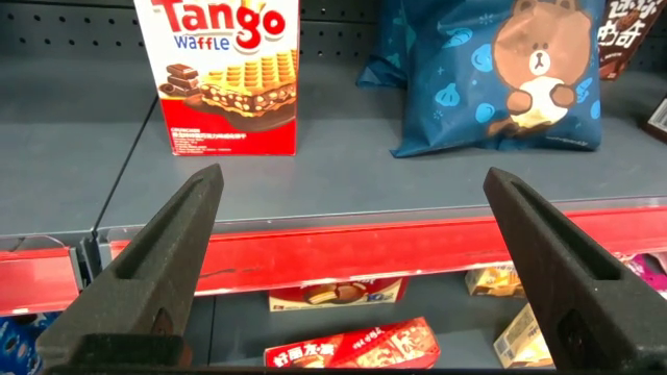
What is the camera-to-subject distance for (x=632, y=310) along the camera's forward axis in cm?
6.6

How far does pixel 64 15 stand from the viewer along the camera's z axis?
387 millimetres

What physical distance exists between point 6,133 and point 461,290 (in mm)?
715

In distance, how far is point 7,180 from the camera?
0.749 ft

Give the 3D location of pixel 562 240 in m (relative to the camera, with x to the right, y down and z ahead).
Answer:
(0.059, 0.014, 0.087)

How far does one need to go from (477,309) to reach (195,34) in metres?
0.67

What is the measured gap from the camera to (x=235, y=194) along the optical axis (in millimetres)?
235

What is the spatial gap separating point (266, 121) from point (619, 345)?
9.07 inches

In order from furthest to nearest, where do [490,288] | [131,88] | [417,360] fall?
[490,288]
[417,360]
[131,88]

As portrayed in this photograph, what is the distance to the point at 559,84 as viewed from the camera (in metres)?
0.26

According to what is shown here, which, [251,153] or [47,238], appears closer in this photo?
[47,238]

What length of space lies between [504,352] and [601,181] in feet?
1.42

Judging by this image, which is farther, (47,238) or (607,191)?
(607,191)

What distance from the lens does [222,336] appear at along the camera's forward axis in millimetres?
557

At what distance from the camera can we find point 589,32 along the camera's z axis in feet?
0.84

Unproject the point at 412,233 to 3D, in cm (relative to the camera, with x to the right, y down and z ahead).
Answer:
(5.5, 3.2, 23.5)

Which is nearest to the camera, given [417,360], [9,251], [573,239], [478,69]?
[573,239]

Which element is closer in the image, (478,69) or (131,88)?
(478,69)

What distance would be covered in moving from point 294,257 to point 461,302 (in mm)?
551

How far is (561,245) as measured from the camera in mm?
83

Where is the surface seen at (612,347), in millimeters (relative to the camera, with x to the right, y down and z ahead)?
(53, 31, 64)

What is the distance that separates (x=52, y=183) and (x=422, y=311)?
0.60 metres

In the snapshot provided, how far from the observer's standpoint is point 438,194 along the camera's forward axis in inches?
9.94
